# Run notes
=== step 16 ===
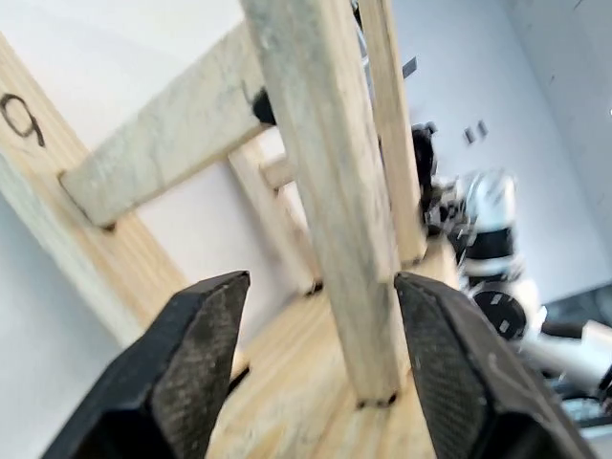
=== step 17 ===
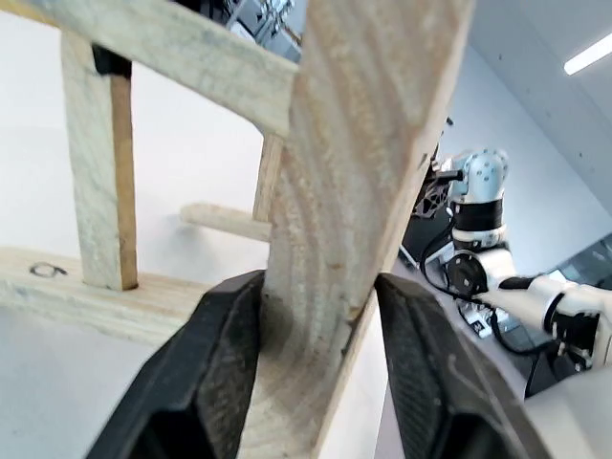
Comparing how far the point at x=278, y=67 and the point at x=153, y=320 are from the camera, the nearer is the point at x=278, y=67.
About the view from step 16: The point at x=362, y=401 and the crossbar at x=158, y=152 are 12.6cm apart.
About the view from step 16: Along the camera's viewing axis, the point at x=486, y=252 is 32.8cm out.
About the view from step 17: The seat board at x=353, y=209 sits 7.0cm from the camera.
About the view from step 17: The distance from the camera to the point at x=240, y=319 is 7.1cm.
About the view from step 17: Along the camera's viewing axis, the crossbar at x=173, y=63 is 7.0cm out.
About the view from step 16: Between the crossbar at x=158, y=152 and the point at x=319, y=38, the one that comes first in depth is the point at x=319, y=38.
